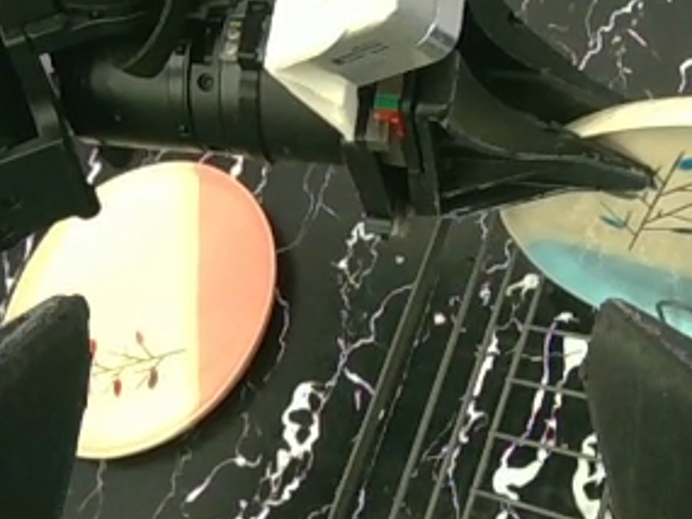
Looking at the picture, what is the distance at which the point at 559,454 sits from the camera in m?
0.487

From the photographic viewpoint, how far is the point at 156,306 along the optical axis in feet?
2.053

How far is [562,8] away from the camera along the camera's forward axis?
61.7cm

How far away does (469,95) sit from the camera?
0.289 meters

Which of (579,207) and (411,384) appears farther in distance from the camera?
(411,384)

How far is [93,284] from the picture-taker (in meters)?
0.656

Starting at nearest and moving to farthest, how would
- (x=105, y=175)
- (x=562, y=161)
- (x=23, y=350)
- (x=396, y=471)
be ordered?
1. (x=23, y=350)
2. (x=562, y=161)
3. (x=396, y=471)
4. (x=105, y=175)

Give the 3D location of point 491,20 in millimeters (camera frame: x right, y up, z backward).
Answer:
(47, 77, -303)

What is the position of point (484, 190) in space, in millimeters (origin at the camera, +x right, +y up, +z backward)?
(51, 26, -351)

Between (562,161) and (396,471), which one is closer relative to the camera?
(562,161)

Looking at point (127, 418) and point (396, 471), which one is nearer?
point (396, 471)

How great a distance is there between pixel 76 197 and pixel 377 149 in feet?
0.348

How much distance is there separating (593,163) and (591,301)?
0.119 metres

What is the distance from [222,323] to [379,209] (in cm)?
28.2

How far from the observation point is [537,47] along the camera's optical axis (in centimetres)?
32.2

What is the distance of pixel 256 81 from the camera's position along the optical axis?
1.007ft

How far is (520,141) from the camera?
0.312 metres

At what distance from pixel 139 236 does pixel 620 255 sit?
0.366m

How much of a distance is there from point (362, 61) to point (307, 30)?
0.017m

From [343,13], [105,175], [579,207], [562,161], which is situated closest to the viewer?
[343,13]

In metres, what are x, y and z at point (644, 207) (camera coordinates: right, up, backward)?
(0.116, 0.021, -0.370)

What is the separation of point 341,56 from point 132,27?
0.294 feet

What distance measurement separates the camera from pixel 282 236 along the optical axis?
0.621 meters
